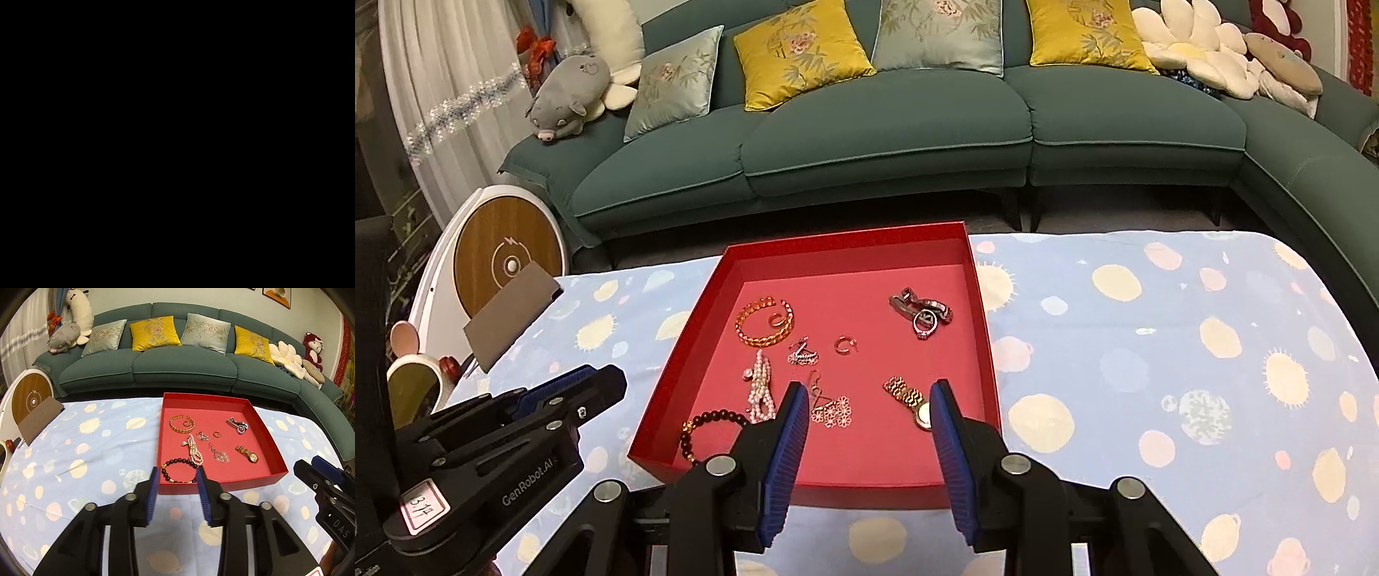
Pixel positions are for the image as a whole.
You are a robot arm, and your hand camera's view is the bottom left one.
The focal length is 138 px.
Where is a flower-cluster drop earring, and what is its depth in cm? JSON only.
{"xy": [219, 454], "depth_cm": 27.3}
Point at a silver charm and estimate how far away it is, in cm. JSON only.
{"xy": [203, 435], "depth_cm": 30.8}
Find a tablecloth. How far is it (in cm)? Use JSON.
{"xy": [88, 456], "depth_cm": 24.8}
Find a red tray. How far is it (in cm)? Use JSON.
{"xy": [236, 474], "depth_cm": 24.3}
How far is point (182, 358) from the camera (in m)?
0.805
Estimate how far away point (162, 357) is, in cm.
79.8
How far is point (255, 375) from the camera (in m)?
0.798
